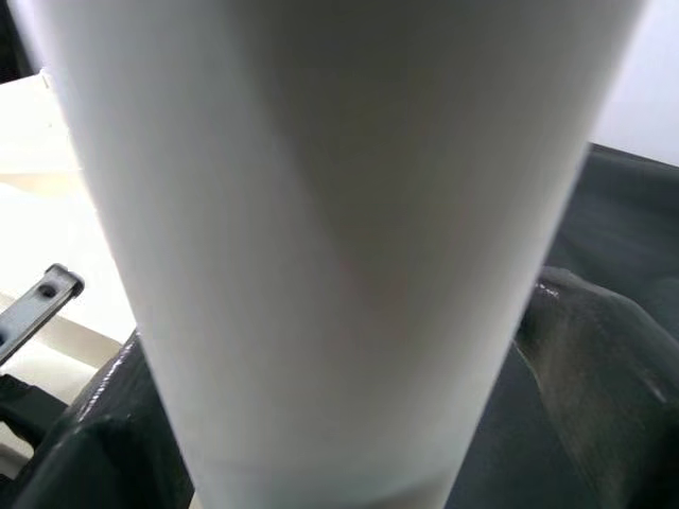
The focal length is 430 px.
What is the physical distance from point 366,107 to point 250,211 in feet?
0.050

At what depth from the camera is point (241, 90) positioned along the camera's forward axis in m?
0.038

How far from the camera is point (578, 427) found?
0.066m

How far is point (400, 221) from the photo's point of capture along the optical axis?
0.046 m

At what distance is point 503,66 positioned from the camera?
0.138 feet

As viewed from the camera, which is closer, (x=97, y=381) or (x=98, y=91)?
(x=98, y=91)

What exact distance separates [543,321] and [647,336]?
1.6 centimetres

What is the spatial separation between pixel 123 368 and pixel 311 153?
4.5cm

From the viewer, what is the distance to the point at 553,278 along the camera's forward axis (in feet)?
0.252

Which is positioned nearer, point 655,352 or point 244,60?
point 244,60

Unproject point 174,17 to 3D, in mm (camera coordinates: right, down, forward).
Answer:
(-14, -20, 37)

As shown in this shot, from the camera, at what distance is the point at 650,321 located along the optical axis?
6.5 cm

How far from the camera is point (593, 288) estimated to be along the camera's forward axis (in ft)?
0.235

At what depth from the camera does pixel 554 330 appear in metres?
0.072

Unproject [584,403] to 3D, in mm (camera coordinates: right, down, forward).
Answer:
(38, 24, 66)

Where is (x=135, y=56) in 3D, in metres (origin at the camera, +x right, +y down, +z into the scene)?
(-0.018, -0.017, 0.038)

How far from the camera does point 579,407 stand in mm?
67

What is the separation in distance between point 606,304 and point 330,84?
0.056m

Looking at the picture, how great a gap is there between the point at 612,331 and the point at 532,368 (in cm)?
2.0

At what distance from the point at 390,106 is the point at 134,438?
0.177 feet
